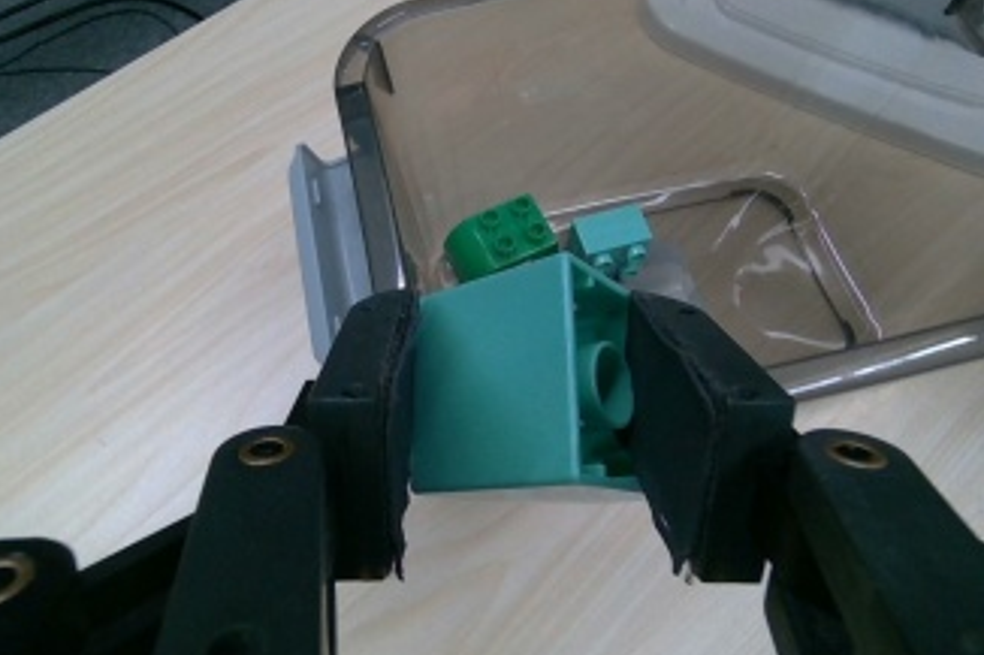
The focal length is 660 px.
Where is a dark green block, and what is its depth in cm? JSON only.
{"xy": [502, 233], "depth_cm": 30.3}
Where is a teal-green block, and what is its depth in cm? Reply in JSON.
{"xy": [514, 390], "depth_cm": 9.0}
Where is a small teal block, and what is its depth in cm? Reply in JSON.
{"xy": [611, 233], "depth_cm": 29.2}
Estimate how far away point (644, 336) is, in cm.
9.4
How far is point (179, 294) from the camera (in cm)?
32.9
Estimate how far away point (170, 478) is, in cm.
28.9
